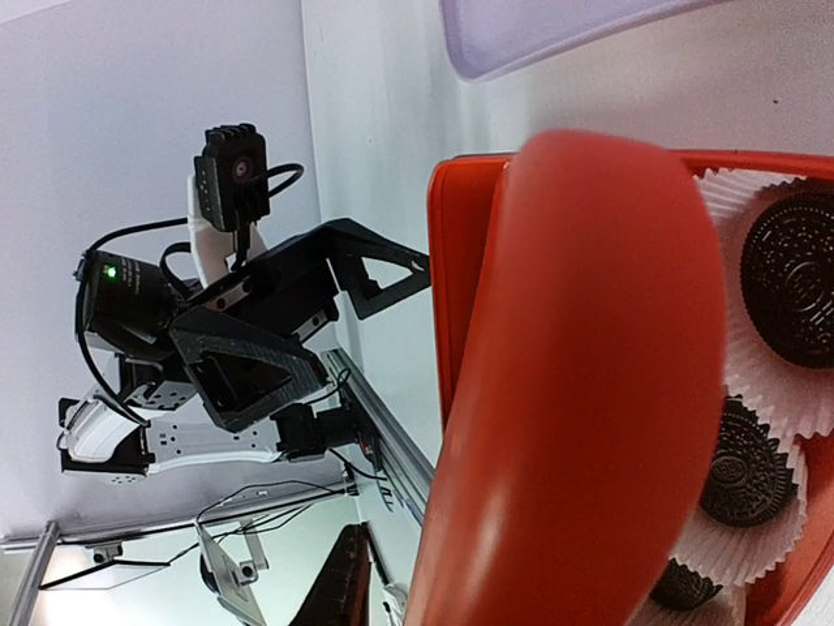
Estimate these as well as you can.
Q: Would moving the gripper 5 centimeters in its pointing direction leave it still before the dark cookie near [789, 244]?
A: Nope.
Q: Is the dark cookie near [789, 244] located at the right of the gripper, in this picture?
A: Yep.
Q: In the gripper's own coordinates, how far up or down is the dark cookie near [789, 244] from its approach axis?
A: Up: 6.6 centimeters.
